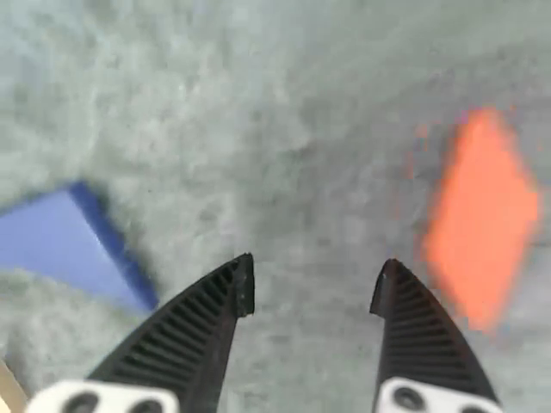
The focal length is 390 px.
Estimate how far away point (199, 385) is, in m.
0.080
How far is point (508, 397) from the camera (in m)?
0.152
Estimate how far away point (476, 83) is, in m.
0.114
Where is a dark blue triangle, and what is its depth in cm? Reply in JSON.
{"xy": [68, 246], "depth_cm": 12.0}
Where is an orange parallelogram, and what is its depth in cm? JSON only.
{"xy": [482, 216], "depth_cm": 11.9}
